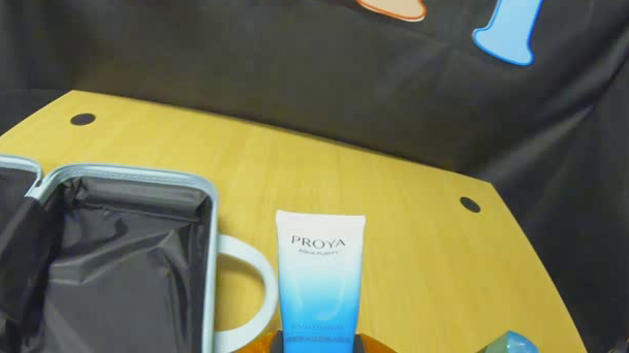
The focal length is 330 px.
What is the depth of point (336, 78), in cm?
58.6
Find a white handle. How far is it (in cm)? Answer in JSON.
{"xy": [229, 339], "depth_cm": 25.8}
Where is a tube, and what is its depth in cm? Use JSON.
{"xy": [321, 238], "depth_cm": 13.1}
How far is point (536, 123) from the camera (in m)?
0.658
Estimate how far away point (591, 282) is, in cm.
73.6
